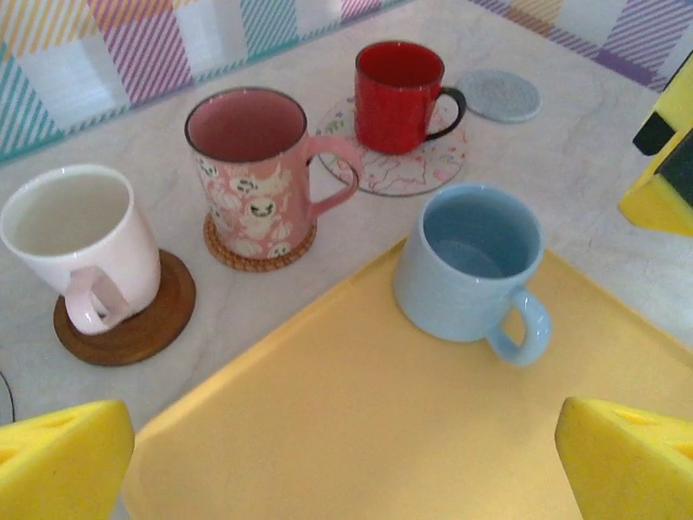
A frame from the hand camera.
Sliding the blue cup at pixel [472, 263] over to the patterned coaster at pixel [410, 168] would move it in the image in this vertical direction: up.
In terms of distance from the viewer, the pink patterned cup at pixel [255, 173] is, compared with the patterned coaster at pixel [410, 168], closer.
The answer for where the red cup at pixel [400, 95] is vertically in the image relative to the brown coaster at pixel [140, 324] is up.
